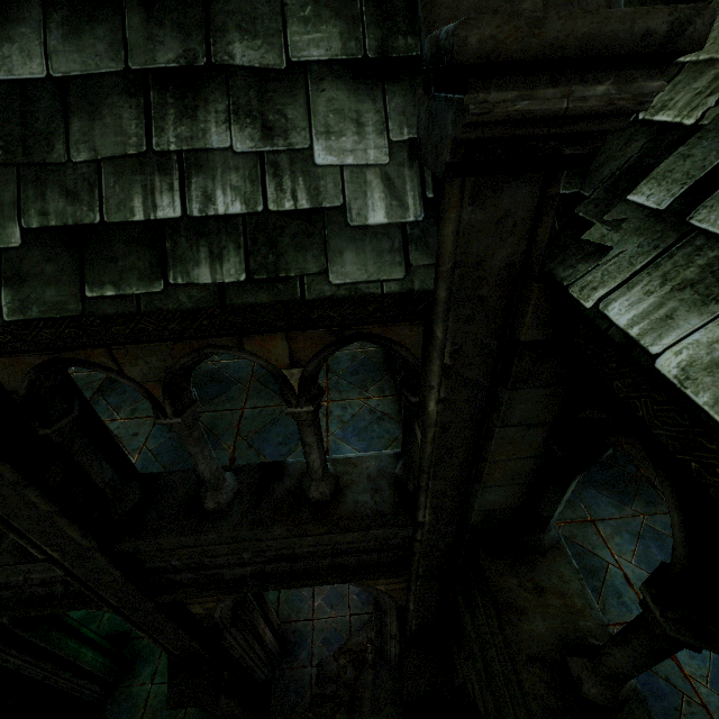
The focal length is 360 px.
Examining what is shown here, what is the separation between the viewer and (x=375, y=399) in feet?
19.2

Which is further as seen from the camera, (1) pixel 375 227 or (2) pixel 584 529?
(2) pixel 584 529

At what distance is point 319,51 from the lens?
6.10 feet

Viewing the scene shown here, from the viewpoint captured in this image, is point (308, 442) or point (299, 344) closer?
point (299, 344)

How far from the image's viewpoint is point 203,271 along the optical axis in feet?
5.90

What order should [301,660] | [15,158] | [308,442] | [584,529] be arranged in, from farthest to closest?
[301,660] > [584,529] > [308,442] > [15,158]

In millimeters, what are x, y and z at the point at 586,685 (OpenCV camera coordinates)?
(1421, 2039, 2246)

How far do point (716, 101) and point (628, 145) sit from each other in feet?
1.03

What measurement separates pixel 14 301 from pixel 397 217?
6.37ft

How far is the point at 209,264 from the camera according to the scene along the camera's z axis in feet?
5.92

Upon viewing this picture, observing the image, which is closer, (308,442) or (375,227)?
(375,227)

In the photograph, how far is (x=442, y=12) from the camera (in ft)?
4.02

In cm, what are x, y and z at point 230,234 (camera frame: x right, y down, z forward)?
(-65, -63, 182)

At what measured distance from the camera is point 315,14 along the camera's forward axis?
187cm

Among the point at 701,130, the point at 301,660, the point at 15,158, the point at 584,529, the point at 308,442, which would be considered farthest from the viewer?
the point at 301,660

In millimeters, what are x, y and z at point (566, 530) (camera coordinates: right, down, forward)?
(2298, 1900, 3986)

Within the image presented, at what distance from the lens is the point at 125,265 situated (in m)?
1.79

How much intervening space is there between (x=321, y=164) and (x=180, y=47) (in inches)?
36.7

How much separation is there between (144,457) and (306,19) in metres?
5.37

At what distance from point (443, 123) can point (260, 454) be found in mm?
4695

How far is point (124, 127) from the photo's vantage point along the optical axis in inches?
71.4

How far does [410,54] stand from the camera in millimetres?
1882

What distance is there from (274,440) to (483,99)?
194 inches
